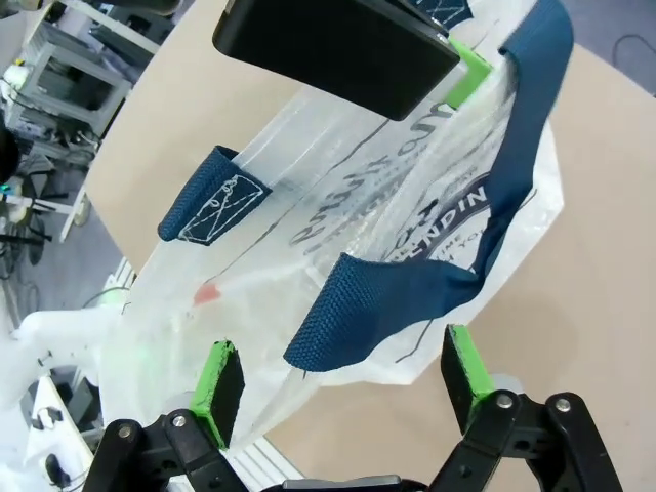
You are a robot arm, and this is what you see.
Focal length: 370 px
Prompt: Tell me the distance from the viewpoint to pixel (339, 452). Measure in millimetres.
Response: 387mm

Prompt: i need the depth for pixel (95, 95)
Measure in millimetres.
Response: 2023mm

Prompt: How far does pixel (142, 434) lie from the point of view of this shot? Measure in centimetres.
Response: 8.5cm

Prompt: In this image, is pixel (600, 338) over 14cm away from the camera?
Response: yep

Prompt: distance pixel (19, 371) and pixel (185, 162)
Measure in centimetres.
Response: 50.0cm

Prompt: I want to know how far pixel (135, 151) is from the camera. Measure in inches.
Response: 23.2in

